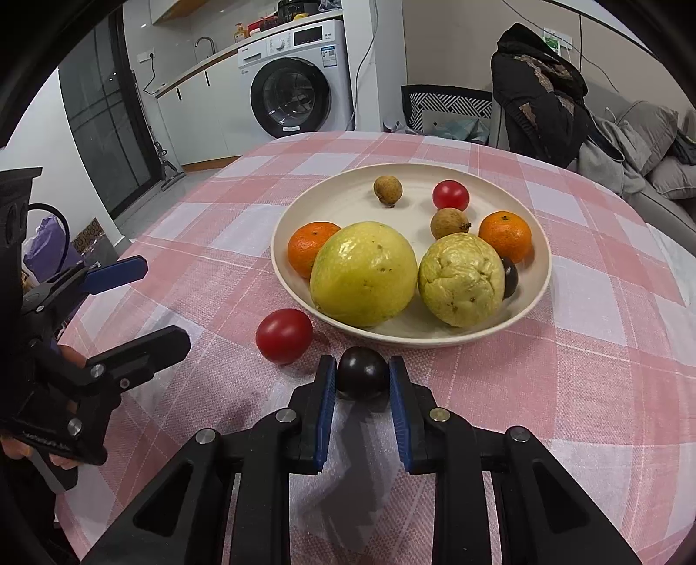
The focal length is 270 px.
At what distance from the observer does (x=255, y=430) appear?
0.069 m

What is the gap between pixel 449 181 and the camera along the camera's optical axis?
7.87 inches

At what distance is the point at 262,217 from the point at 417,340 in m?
0.211

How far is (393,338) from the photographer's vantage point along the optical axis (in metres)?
0.116

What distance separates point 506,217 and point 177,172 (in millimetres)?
2670

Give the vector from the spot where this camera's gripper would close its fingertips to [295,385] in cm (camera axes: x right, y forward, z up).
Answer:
(-3.7, 0.7, -0.9)

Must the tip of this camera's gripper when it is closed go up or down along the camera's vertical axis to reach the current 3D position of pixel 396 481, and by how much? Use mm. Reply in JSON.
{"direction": "down", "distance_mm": 46}

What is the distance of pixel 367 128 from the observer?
1084 millimetres

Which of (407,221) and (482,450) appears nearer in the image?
(482,450)

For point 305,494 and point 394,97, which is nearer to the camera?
point 305,494

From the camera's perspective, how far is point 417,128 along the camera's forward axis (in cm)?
139.0

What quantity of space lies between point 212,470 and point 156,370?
0.218 ft

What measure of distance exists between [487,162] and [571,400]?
31.5 cm

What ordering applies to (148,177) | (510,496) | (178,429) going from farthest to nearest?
(148,177) → (178,429) → (510,496)

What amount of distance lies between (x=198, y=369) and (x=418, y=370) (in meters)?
0.136

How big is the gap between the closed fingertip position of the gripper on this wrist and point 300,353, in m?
0.034

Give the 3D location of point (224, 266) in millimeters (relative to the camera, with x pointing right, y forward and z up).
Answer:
(-117, 206, 30)

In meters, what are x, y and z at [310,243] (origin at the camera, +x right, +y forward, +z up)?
(-0.030, 0.155, 0.035)

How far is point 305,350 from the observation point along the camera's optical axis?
137 millimetres

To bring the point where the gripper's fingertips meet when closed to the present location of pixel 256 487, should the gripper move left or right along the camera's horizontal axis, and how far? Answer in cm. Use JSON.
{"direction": "left", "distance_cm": 2.6}

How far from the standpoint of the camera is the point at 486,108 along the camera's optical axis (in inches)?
44.45

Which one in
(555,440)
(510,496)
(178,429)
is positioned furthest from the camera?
(178,429)

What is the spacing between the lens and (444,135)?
4.119 ft

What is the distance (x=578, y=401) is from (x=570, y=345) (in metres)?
0.038

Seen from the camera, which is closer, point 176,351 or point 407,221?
point 176,351

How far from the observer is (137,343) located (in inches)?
3.29

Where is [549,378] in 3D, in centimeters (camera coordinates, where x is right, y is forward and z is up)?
(10.8, 12.0, -4.5)
